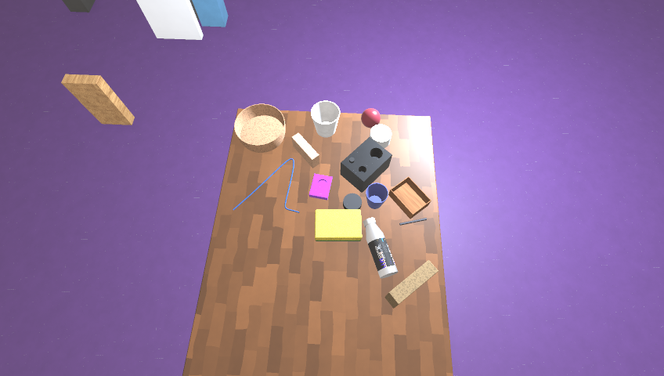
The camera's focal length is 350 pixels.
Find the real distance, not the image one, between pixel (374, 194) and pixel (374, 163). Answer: 3.3 inches
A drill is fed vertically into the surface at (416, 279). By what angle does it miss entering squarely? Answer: 0°
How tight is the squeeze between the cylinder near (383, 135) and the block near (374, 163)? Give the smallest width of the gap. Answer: 0.7 inches
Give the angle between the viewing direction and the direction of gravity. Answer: 26°
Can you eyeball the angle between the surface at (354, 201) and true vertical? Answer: 90°
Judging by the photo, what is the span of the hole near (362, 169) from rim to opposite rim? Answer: 0.8 inches
